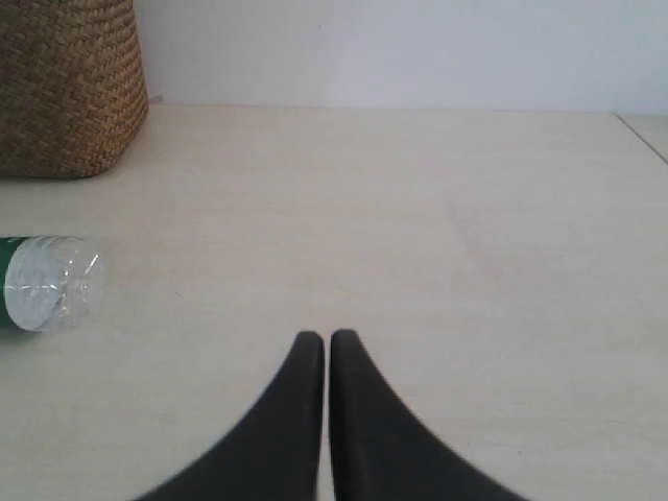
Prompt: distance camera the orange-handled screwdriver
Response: no orange-handled screwdriver in this image

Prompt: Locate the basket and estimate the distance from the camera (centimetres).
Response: (68, 88), 45.3 cm

